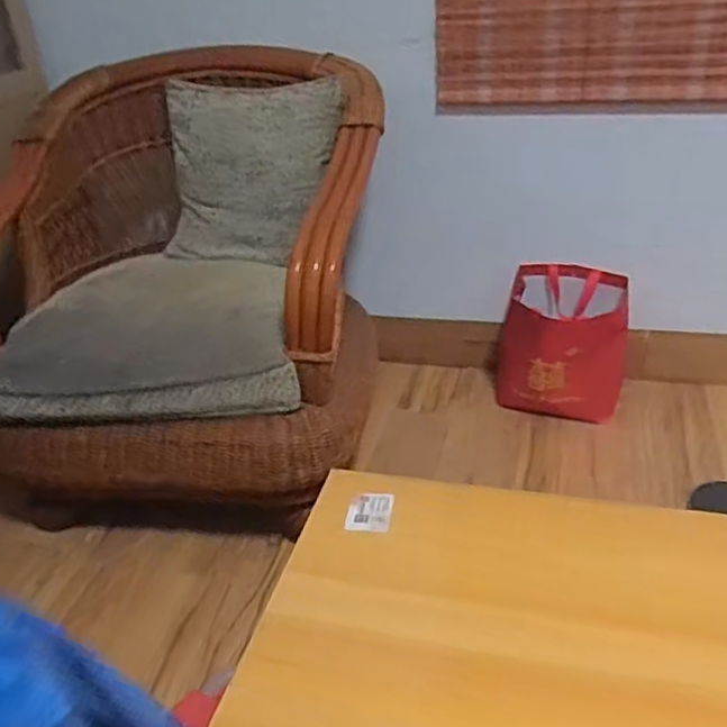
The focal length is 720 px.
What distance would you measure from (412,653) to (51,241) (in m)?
1.239

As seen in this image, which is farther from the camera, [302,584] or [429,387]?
[429,387]

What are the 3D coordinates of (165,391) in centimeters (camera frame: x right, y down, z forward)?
(-34.7, 4.9, 125.9)

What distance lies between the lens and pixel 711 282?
2.066m

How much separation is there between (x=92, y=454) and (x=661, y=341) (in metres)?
1.434

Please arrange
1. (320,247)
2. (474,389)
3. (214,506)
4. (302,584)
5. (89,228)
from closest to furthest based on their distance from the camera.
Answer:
(302,584)
(320,247)
(214,506)
(89,228)
(474,389)

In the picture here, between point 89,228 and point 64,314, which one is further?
point 89,228

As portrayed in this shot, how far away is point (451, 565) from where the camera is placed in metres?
0.810

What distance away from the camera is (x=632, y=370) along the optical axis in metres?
1.850

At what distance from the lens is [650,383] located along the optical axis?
5.943ft

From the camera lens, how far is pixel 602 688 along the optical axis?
0.751 meters

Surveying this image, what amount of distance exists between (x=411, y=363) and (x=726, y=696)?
1363mm

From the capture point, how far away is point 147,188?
1768mm

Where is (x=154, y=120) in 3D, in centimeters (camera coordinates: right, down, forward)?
(-50.2, -58.4, 172.5)

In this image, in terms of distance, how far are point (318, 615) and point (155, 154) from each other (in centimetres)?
136.0

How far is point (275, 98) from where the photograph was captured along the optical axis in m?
1.551

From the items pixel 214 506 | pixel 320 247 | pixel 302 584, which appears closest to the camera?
pixel 302 584

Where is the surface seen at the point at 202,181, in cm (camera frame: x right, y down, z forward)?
(-36.8, -41.7, 164.3)

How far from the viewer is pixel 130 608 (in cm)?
134.2

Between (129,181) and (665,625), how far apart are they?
1486mm

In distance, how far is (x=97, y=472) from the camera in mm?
1317

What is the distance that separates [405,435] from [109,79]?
1.114m
